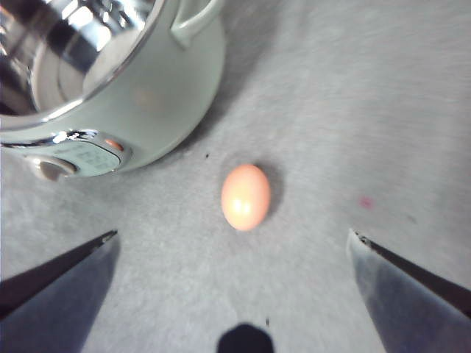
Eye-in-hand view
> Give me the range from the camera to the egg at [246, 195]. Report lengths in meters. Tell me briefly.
The egg at [246, 195] appears at a camera distance of 0.281 m.
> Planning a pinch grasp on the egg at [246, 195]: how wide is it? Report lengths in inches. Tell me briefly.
Edge to edge, the egg at [246, 195] spans 1.7 in.
